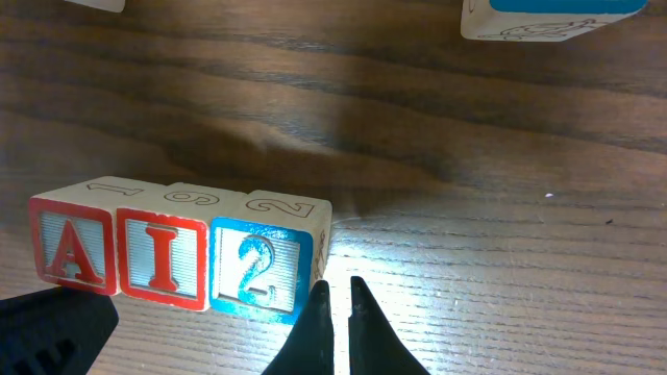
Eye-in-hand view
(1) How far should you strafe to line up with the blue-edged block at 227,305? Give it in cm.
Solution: left: 2.9 cm
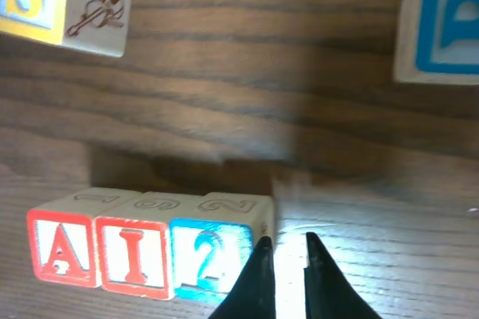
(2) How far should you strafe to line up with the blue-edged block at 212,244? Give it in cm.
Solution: left: 2.2 cm
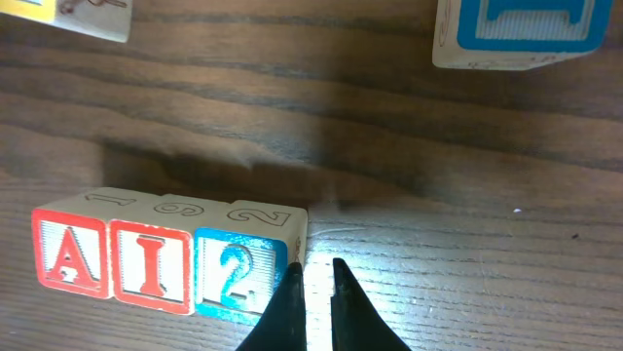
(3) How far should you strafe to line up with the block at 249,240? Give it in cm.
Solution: left: 1.7 cm
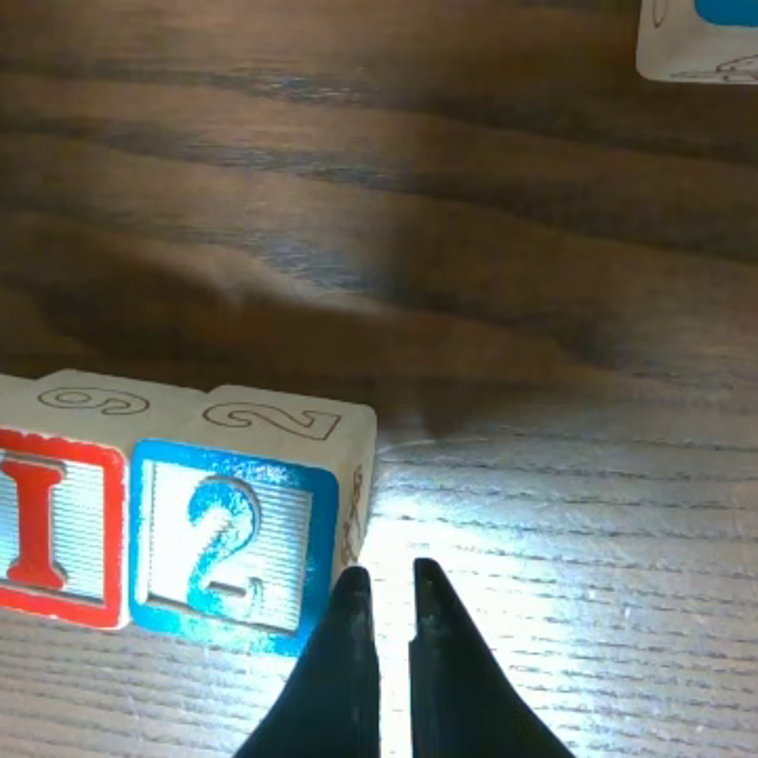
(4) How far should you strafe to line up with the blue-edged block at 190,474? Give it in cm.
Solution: left: 2.4 cm
